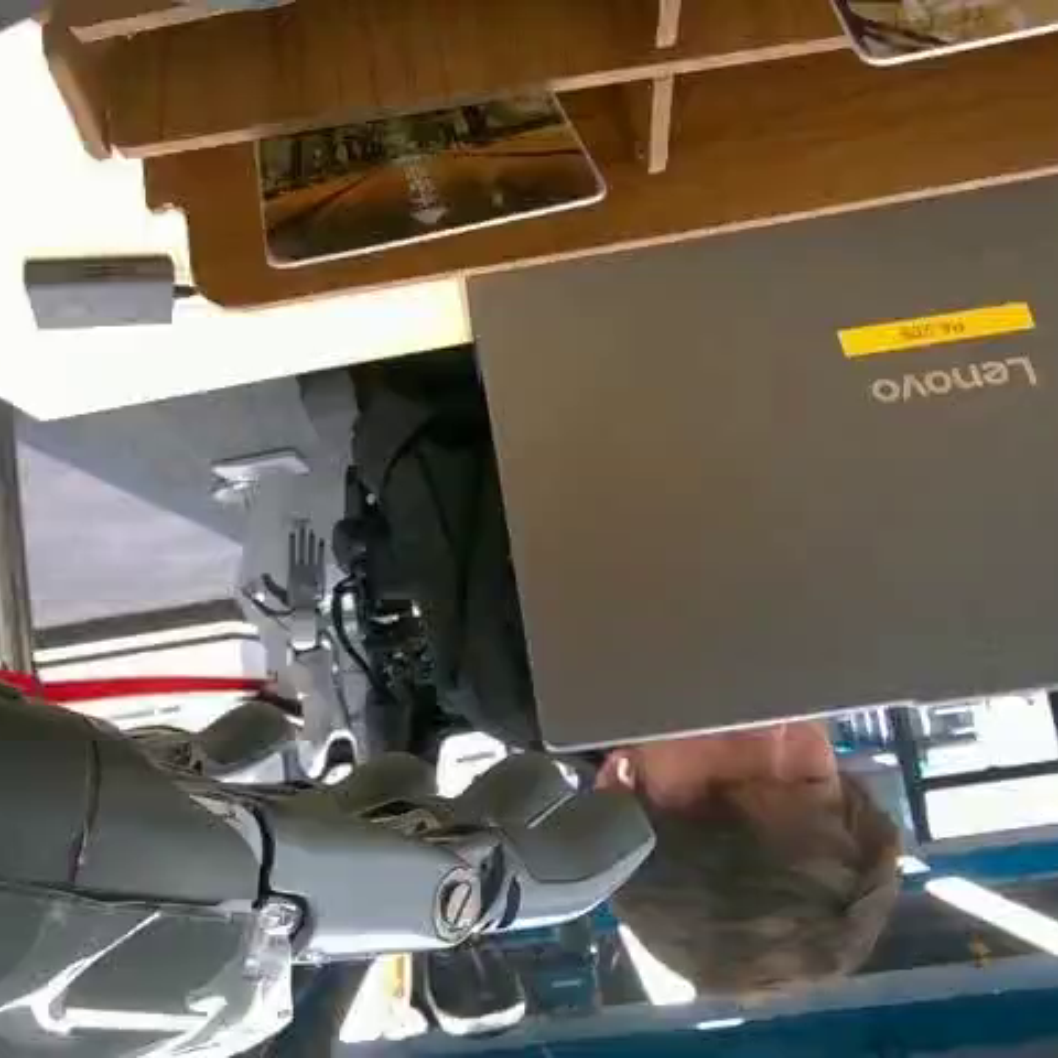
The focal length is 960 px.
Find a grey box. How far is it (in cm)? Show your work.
Position in the image: (98, 287)
Edges: (27, 294), (175, 289)
Apparent size = √((175 − 27)² + (294 − 289)²) = 148 px
Actual size ≈ 6.7 cm
Distance from the camera = focal length × actual size / apparent size = 960 × 6.7 / 148 = 43.5 cm
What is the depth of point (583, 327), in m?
0.39
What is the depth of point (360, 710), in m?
2.04
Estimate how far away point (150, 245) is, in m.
0.44
